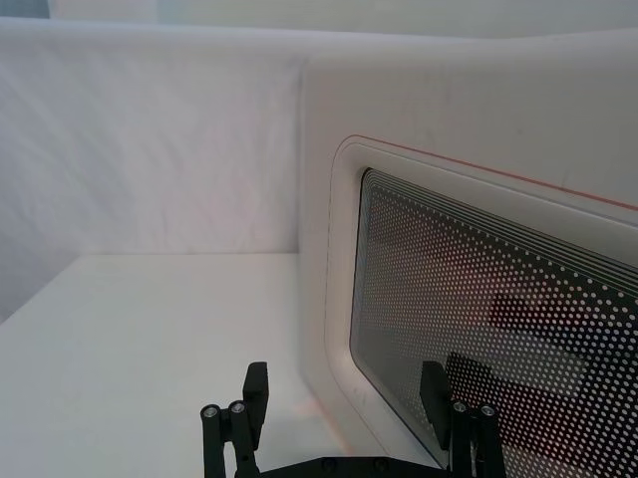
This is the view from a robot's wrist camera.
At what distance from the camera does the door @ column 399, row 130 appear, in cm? I'd estimate 17.6 centimetres.
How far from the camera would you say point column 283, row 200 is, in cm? That's 56.1 centimetres.
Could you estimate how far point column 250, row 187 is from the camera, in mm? I'd estimate 546 millimetres.
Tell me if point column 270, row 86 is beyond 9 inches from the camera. yes
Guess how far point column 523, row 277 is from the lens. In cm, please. I'd say 15.2 centimetres.
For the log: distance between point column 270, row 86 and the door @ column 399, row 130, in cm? Approximately 36.3 centimetres.
